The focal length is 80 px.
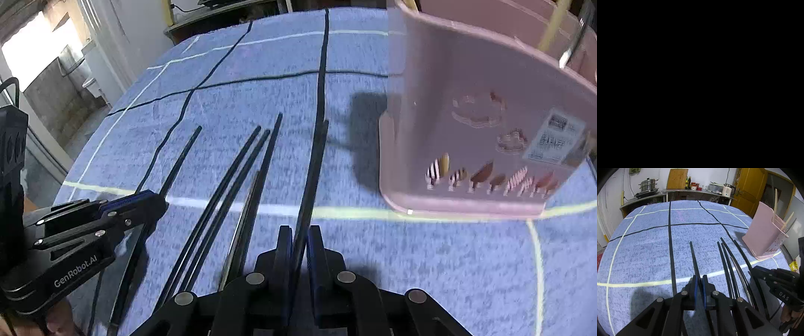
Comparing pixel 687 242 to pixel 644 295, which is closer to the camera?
pixel 644 295

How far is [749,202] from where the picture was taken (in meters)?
1.15

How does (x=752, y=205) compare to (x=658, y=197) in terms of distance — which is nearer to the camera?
(x=658, y=197)

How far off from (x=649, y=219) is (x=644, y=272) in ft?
0.68

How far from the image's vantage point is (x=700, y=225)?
22.8cm

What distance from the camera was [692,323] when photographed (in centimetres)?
8.4

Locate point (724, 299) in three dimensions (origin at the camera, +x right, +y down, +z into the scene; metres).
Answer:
(0.025, 0.043, 0.069)

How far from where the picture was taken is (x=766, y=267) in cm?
16.8

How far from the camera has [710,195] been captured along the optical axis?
3.851 ft

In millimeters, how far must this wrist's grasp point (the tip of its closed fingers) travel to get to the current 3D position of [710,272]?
22

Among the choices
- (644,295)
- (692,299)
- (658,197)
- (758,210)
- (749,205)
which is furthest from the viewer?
(749,205)

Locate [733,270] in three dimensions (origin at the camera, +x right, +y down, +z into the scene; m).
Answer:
(0.070, 0.028, 0.150)

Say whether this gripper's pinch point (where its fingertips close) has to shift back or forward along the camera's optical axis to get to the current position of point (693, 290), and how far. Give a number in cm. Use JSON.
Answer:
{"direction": "back", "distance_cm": 4.5}

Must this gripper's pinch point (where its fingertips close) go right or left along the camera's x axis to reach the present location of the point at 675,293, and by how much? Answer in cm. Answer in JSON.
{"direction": "left", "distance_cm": 3.6}

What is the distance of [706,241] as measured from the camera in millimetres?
188

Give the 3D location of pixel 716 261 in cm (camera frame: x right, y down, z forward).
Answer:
(3.5, 0.9, 15.7)

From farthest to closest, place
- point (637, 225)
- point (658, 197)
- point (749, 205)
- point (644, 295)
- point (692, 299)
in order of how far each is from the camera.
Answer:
point (749, 205) > point (658, 197) > point (637, 225) > point (644, 295) > point (692, 299)

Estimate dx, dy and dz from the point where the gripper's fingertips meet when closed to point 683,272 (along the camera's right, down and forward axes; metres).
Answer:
(-0.027, -0.008, 0.002)

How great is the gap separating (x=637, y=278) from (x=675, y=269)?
0.07m

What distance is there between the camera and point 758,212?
0.479ft

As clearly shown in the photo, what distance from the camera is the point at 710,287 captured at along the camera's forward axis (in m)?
0.09

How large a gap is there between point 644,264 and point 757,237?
27.7 cm

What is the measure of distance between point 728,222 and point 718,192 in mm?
1268

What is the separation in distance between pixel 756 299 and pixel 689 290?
13.8cm

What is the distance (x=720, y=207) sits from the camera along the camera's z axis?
16.14 inches

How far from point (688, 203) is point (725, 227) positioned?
0.27 m
